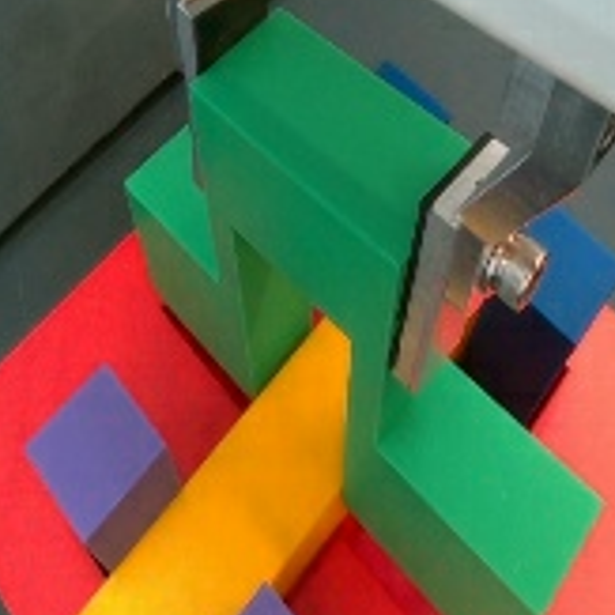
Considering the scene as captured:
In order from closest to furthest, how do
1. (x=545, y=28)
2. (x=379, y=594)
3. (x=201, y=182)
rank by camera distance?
(x=545, y=28) < (x=201, y=182) < (x=379, y=594)

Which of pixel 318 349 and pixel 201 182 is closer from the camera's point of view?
pixel 201 182

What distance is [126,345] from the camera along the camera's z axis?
0.24 meters

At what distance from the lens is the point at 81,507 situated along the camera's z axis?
0.16 meters

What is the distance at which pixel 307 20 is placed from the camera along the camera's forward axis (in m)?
0.40

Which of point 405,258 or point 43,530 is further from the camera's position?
point 43,530

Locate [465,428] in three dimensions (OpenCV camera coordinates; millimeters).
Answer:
(45, 26, 167)

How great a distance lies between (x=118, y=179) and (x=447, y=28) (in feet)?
0.73

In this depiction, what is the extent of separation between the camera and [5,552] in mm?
203

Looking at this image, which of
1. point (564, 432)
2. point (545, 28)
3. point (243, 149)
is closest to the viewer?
point (545, 28)

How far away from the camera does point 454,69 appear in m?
0.38

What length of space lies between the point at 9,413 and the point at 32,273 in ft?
0.35

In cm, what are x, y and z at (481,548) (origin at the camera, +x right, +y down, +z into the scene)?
(4.5, 4.7, 15.2)

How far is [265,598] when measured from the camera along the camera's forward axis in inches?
5.78

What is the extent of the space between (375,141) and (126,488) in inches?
3.74

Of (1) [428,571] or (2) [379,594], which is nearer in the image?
(1) [428,571]

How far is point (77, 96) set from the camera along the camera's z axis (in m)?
0.34

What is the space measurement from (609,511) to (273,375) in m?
0.13

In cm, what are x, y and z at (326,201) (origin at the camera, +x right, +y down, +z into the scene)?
(0.4, -1.7, 12.8)

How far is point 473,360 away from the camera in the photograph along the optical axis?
0.22 meters

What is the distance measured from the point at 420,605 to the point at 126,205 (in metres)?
0.22

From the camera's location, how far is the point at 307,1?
405 mm

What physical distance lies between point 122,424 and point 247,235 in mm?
54
